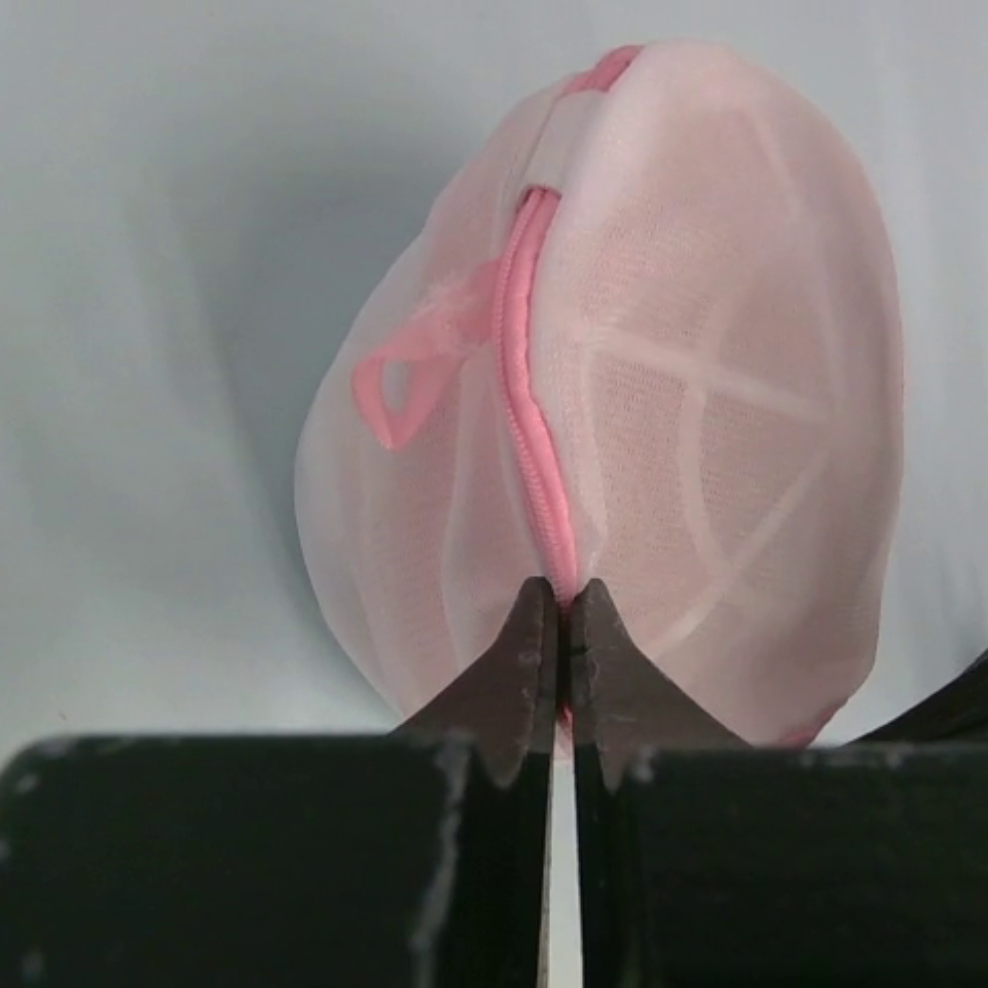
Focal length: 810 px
1. Looking at this frame, should the TCP go left to align with the bag at column 672, row 258?
no
2. How far does the hand need to go straight ahead to be even with the bag at column 672, row 258?
~5.9 cm
